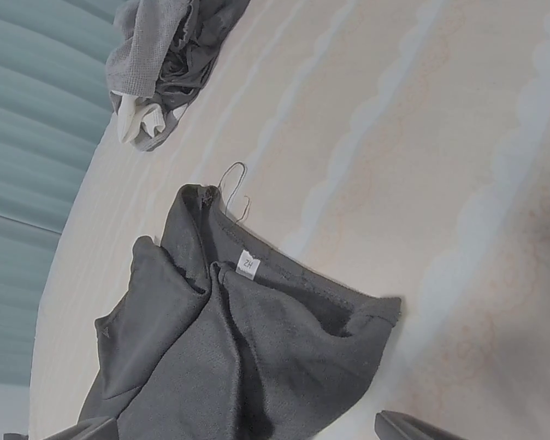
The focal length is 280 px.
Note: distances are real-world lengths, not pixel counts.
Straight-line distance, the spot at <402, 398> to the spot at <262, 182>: 14.8 centimetres.
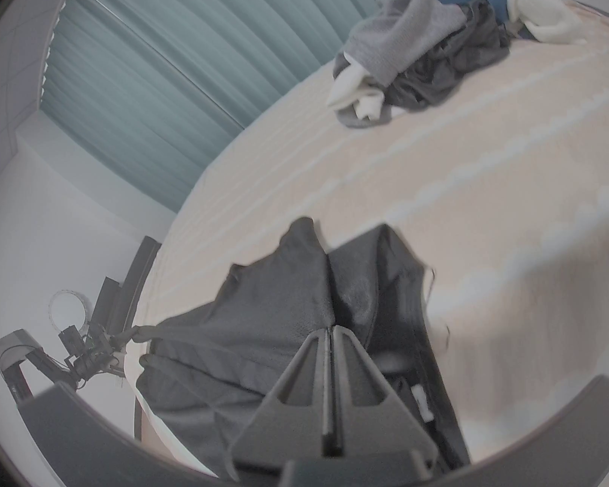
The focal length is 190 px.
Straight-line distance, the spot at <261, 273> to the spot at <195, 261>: 29.8 centimetres.
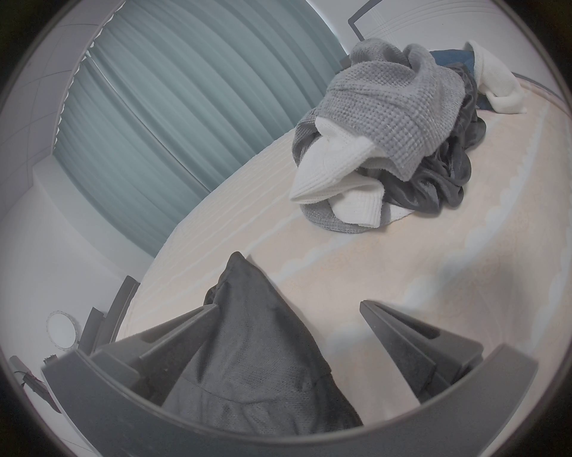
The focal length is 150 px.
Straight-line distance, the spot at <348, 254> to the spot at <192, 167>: 155.8 centimetres.
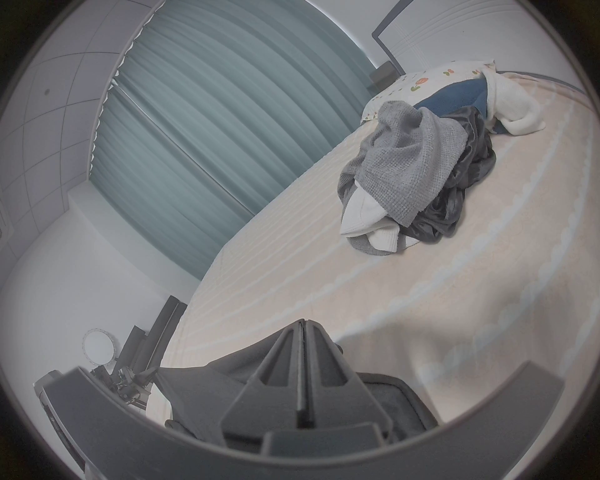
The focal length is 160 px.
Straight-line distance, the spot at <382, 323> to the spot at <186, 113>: 186.1 centimetres.
